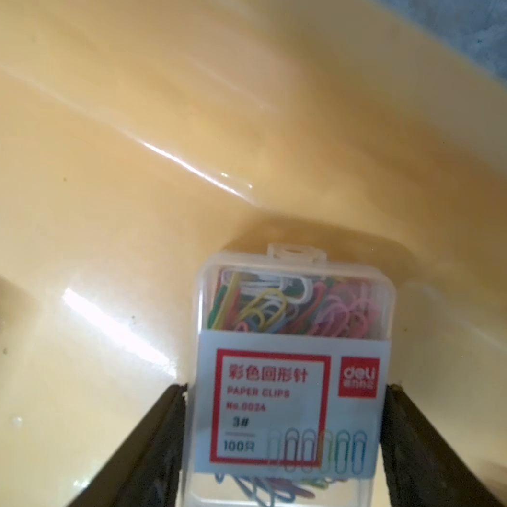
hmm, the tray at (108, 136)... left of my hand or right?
Looks like left.

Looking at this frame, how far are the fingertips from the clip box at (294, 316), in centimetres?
3.0 centimetres in a straight line.

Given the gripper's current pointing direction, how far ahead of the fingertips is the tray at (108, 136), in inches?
Close to 1.3 inches.

